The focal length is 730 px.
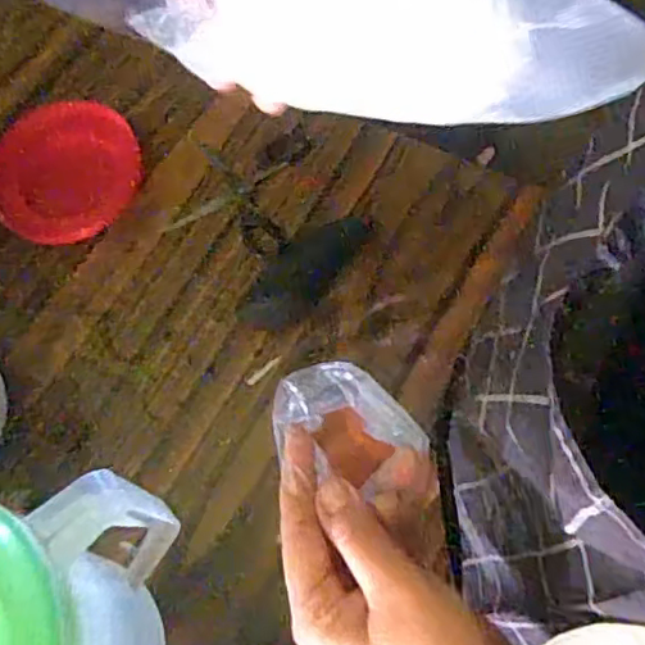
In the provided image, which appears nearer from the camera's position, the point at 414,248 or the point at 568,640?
the point at 568,640

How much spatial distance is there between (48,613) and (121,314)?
342 millimetres

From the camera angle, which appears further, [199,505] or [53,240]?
[53,240]

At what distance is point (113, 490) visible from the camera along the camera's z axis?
1.263ft

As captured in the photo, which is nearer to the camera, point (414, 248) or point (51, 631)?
point (51, 631)

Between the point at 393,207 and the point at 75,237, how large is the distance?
0.954 ft

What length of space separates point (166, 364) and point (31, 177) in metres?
0.224

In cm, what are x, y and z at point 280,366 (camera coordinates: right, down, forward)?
(-3.6, 3.4, 62.2)

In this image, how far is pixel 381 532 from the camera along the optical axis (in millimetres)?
309

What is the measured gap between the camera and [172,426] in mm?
616

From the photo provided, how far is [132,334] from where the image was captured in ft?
2.118

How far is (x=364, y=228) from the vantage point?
2.118 feet

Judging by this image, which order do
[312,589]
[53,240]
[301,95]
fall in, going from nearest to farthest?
[301,95] < [312,589] < [53,240]

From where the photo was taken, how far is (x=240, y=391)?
61.7cm

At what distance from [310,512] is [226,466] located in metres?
0.295

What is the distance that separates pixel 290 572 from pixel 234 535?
30.0cm

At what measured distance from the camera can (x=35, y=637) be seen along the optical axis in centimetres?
32.9

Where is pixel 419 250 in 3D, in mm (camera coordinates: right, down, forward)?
(84, -65, 635)

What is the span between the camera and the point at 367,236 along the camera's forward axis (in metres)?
0.645

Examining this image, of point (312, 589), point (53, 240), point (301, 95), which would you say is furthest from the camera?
point (53, 240)

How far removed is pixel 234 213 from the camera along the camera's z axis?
65.9 centimetres

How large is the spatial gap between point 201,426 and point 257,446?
1.90 inches

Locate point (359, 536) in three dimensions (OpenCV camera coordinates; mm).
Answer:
(14, 83, 307)
